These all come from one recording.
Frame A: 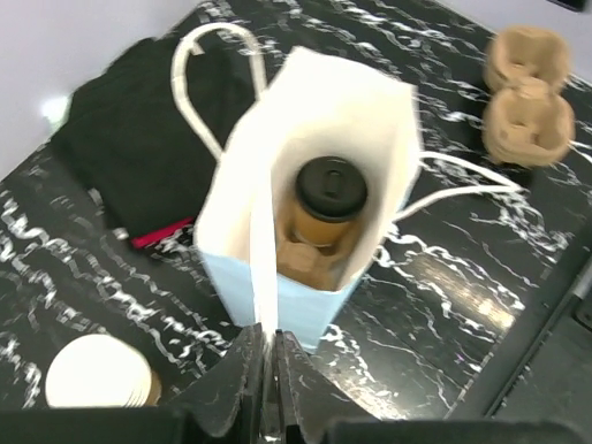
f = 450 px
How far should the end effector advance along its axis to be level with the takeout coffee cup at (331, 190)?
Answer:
About 323 millimeters
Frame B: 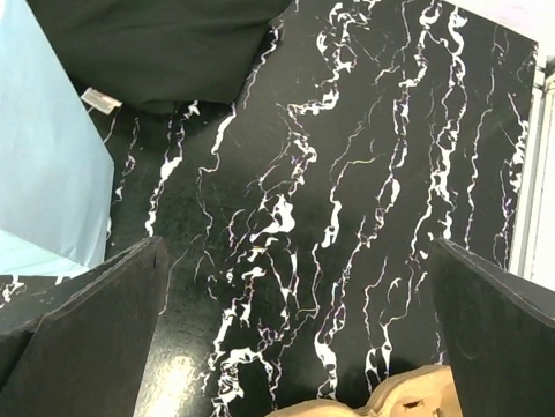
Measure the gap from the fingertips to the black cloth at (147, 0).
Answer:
About 390 millimeters
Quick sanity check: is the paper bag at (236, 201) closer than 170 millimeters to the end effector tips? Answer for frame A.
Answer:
No
